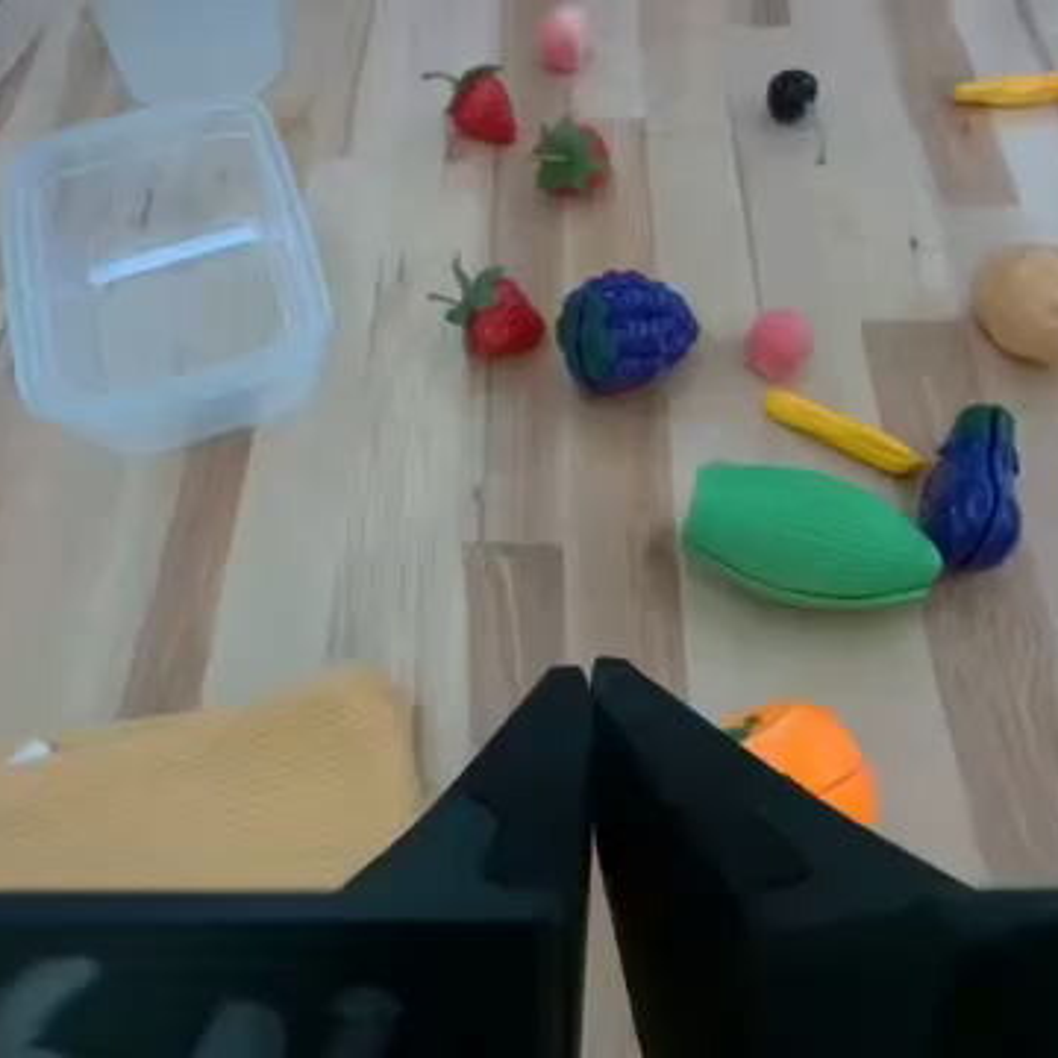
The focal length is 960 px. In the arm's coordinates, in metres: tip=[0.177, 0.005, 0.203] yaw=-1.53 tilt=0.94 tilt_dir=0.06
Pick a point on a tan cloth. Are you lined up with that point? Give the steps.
Tan cloth: at (221, 797)
Where the gripper would land, going straight down: (550, 995)
Error right in the image ≈ -0.099 m
Error up in the image ≈ 0.050 m
Image right, in the arm's axes = (cos(yaw), sin(yaw)) = (cos(-1.53), sin(-1.53)) = (0.041, -0.999)
Image up, in the arm's axes = (-sin(yaw), cos(yaw)) = (0.999, 0.041)
Move = error right * image right + error up * image up = -0.099 * (0.041, -0.999) + 0.050 * (0.999, 0.041) = (0.046, 0.101) m
Goal = tip + move = (0.177, 0.005) + (0.046, 0.101) = (0.223, 0.106) m
Distance to move = sqrt(0.046^2 + 0.101^2) = 0.111 m
Lined up (within 0.02 m)? 0.111 >= 0.02, so no
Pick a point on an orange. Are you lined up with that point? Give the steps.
Orange: at (794, 733)
Where the gripper would land, going straight down: (550, 995)
Error right in the image ≈ 0.075 m
Error up in the image ≈ 0.064 m
Image right, in the arm's axes = (cos(yaw), sin(yaw)) = (cos(-1.53), sin(-1.53)) = (0.041, -0.999)
Image up, in the arm's axes = (-sin(yaw), cos(yaw)) = (0.999, 0.041)
Move = error right * image right + error up * image up = 0.075 * (0.041, -0.999) + 0.064 * (0.999, 0.041) = (0.067, -0.072) m
Goal = tip + move = (0.177, 0.005) + (0.067, -0.072) = (0.244, -0.067) m
Distance to move = sqrt(0.067^2 + (-0.072)^2) = 0.098 m
Lined up (within 0.02 m)? 0.098 >= 0.02, so no
